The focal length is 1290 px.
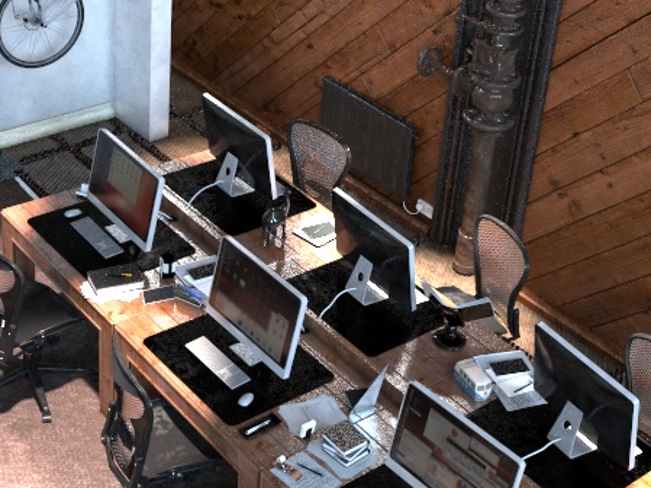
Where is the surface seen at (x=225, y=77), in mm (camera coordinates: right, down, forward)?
(-855, -1430, 11039)

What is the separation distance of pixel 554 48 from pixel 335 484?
3265 millimetres

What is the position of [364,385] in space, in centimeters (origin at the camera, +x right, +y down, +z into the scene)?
(21, 75, 692)

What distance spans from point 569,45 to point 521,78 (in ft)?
1.67

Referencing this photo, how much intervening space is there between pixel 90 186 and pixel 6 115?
2.39m

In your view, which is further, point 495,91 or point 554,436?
point 495,91

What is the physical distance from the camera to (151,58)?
10035mm

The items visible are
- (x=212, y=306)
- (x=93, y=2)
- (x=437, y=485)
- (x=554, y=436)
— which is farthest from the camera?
(x=93, y=2)

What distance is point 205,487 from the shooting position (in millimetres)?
7266

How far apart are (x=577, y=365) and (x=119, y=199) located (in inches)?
118

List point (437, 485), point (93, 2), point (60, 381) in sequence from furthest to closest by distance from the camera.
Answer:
1. point (93, 2)
2. point (60, 381)
3. point (437, 485)

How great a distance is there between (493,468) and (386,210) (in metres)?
4.21

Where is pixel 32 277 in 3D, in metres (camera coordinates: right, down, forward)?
(-1.83, 0.20, 8.29)

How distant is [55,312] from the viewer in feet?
25.4

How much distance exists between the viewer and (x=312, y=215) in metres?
8.30

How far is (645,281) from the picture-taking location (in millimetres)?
8065

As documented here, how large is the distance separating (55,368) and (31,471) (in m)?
0.77

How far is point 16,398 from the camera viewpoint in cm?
777

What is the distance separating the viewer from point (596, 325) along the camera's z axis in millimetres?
8528

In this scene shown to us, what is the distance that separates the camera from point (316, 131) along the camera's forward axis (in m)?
8.65

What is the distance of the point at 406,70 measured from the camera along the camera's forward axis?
920 centimetres

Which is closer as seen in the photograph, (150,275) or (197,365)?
(197,365)

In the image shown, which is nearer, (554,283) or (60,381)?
(60,381)
